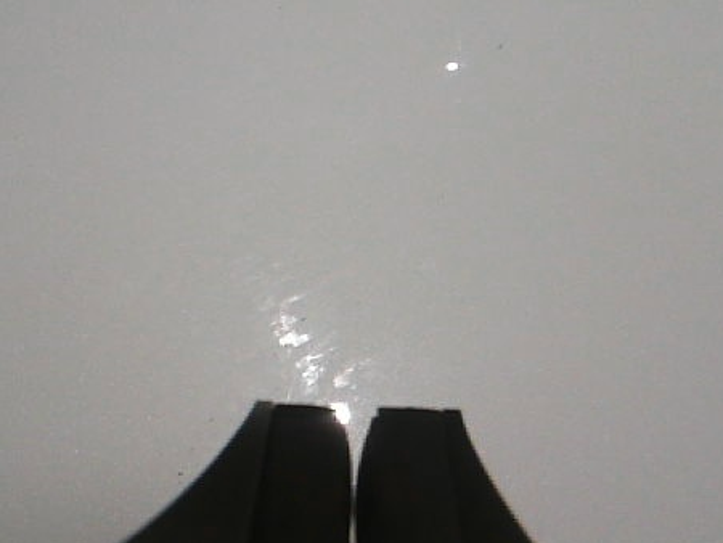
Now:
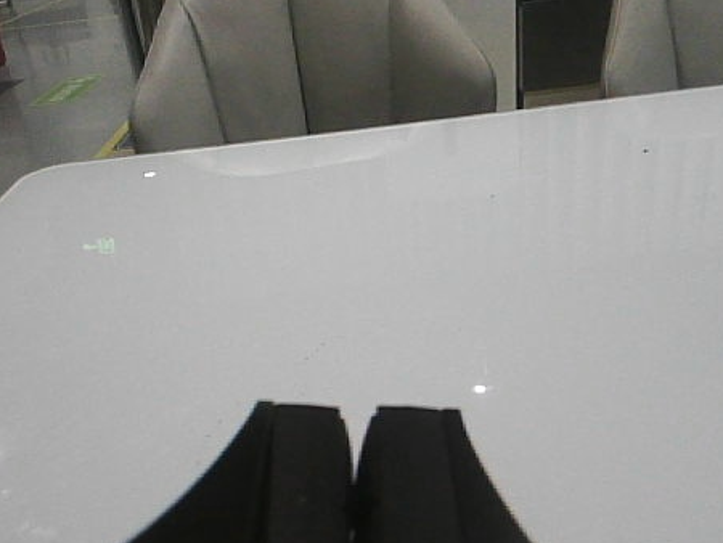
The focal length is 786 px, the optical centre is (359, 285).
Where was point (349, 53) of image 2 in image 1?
out of view
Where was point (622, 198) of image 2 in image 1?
[662, 58]
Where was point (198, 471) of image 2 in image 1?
hidden
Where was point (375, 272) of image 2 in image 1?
[362, 185]
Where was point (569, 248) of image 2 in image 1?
[595, 152]
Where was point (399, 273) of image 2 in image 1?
[391, 190]
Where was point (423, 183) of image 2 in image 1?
[416, 14]
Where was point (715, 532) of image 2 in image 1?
out of view
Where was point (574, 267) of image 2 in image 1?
[601, 190]
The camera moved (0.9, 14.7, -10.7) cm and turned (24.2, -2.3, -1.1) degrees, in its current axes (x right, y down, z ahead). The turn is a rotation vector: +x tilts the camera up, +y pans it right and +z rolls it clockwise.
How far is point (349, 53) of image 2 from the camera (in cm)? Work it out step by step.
Same point in image 1: out of view, so can't triangulate
Depth ~ 110.6 cm
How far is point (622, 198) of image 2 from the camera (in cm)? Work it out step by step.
Same point in image 1: (662, 58)
Lens distortion: small
Without the rotation = (662, 58) rotated by (-24.2, 2.3, 1.1) degrees = (691, 402)
Shift in y = 402 - 198 = 204 px
Pixels from centre = 402 - 285 = 117 px
Depth = (focal length * move down - pixels from centre * move ahead) / shift = (786 * 14.7 - 117 * (-10.7)) / 204 = (11554.2 - (-1251.9)) / 204 = 12806.1 / 204 = 62.8 cm
